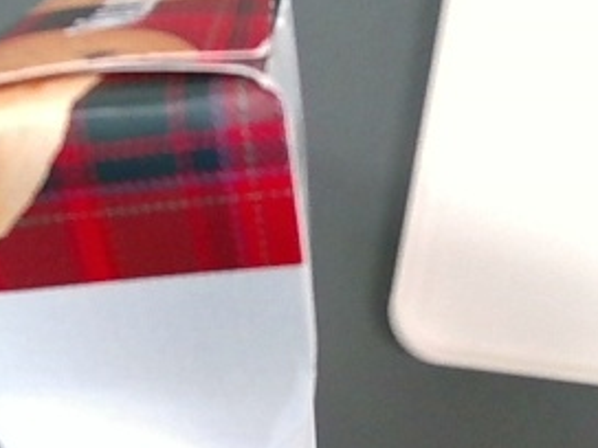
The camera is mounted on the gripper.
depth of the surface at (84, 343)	9 cm
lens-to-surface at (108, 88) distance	8 cm
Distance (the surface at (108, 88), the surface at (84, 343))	3 cm
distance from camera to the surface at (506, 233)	47 cm
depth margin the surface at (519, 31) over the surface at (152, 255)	36 cm
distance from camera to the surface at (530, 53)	45 cm
